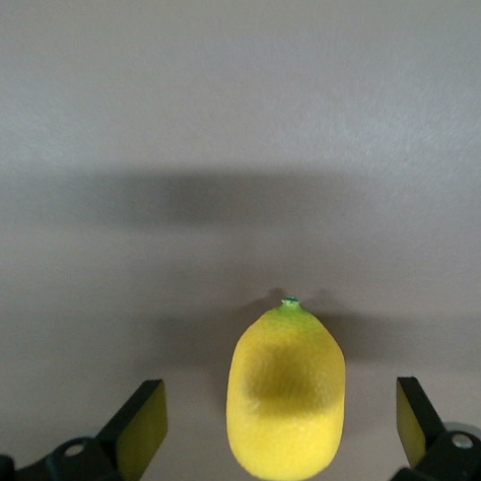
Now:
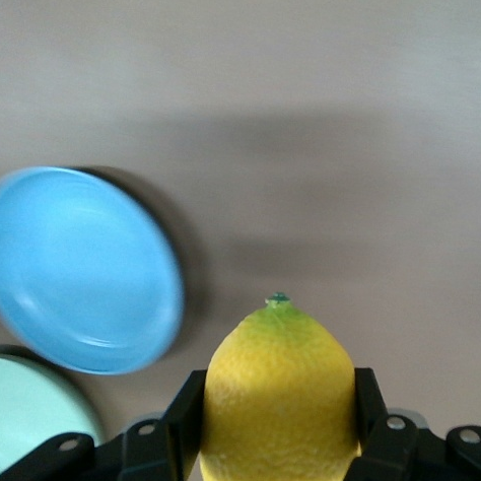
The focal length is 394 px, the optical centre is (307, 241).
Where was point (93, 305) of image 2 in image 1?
out of view
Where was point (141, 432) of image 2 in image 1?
on the gripper
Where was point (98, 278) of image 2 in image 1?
out of view
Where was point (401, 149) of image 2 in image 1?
[138, 147]
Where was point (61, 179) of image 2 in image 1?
out of view
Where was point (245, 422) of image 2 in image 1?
moved
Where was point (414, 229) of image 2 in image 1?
[169, 259]
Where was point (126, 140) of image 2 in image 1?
out of view
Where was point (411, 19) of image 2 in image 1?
out of view
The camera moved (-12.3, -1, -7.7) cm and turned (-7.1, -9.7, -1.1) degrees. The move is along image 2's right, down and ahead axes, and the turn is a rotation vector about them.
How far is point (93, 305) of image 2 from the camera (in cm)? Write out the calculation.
Same point in image 1: out of view, so can't triangulate
Depth by eye ~ 37.6 cm
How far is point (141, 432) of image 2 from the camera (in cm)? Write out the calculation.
Same point in image 1: it moves with the camera, so can't triangulate
Depth by eye ~ 11.0 cm
